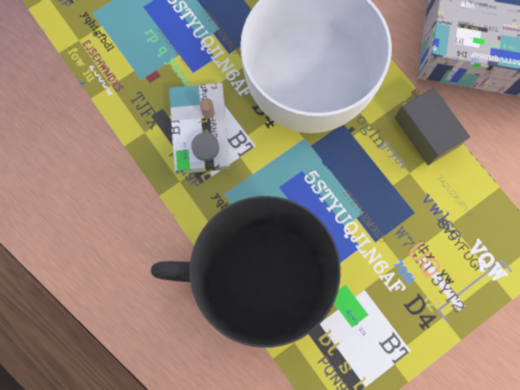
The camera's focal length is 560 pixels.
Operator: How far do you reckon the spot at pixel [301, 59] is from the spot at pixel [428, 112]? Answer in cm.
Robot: around 11.7 centimetres
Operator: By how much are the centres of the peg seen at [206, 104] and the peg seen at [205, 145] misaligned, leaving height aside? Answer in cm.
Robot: around 3.1 centimetres
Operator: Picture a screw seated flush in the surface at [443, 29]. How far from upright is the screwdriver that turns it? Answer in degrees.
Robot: around 0 degrees
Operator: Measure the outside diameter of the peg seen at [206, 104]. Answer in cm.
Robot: around 1.1 centimetres
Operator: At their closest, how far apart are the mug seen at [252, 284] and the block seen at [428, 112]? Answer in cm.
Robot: around 11.9 centimetres
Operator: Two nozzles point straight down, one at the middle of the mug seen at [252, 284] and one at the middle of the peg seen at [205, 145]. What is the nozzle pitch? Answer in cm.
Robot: around 11.7 centimetres
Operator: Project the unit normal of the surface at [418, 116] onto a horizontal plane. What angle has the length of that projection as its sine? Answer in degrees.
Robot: around 0 degrees
